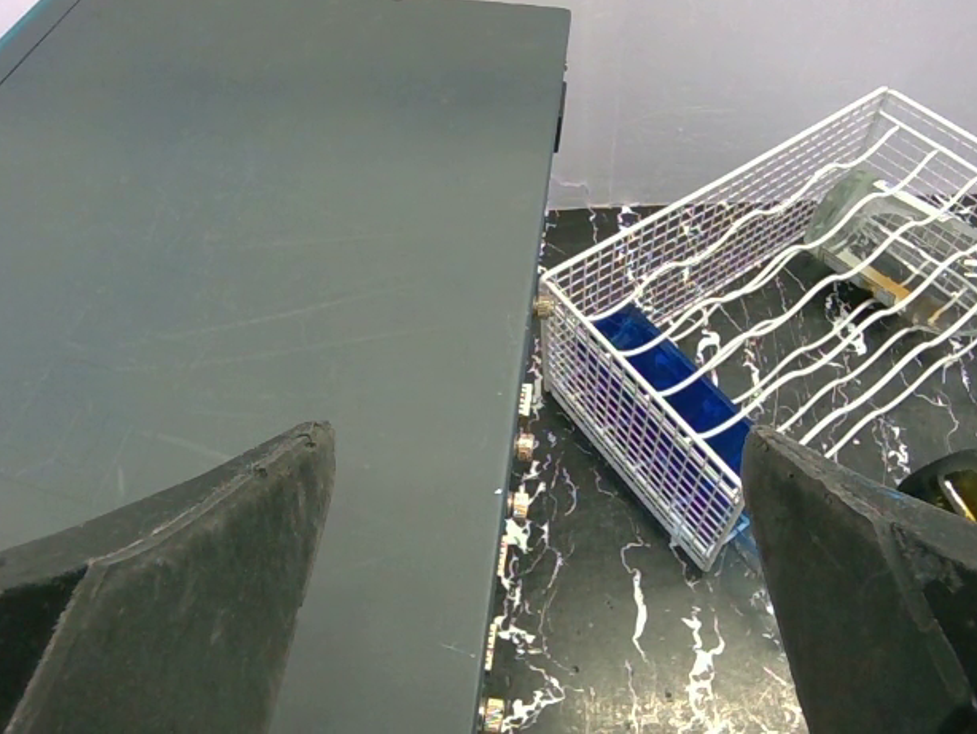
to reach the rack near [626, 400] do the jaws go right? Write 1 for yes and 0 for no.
1
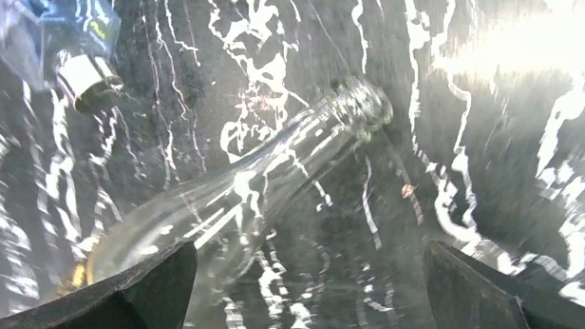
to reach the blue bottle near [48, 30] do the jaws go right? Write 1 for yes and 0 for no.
0
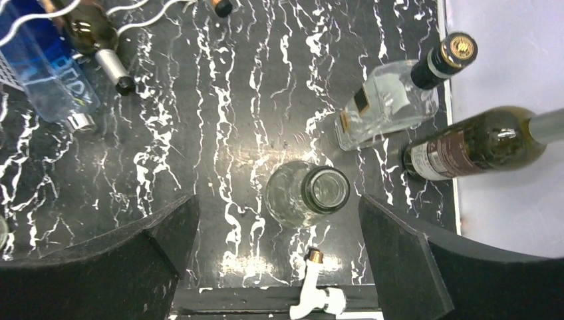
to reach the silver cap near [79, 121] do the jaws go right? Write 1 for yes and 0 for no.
0
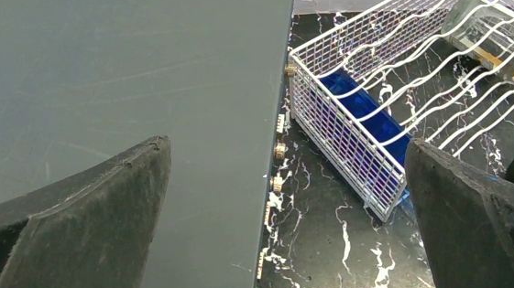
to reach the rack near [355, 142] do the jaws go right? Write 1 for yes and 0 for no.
1
